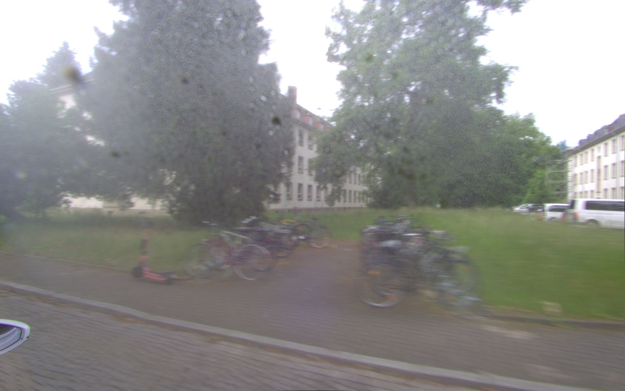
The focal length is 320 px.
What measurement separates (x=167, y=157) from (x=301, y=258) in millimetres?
5922

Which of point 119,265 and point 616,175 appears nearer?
point 119,265

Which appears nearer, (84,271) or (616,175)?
(84,271)

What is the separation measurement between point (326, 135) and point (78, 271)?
21.3 meters

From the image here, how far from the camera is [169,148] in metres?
10.9

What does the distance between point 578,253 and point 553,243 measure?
55cm

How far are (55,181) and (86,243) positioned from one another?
475 inches

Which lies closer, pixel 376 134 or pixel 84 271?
pixel 84 271

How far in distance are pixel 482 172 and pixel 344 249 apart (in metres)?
31.6

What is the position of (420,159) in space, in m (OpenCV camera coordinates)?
(7.88, -2.97, 23.43)

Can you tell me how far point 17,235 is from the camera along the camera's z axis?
11.1 meters

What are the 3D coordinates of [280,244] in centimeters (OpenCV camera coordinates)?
(-91, 115, 881)

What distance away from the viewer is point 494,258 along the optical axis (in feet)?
22.0

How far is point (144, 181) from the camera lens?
11.6 metres

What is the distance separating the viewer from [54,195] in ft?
56.8

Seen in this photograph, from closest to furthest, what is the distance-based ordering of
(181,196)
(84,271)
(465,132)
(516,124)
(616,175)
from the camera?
(84,271) → (181,196) → (465,132) → (516,124) → (616,175)

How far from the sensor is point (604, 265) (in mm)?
5181

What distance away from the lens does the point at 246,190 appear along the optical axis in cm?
1247

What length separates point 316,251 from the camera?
390 inches

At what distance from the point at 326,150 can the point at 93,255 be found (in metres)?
21.4

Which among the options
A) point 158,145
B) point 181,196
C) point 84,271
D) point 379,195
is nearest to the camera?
point 84,271

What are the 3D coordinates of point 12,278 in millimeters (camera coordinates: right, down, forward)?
(-6209, 1520, 6602)

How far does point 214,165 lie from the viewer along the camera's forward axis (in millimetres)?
11560
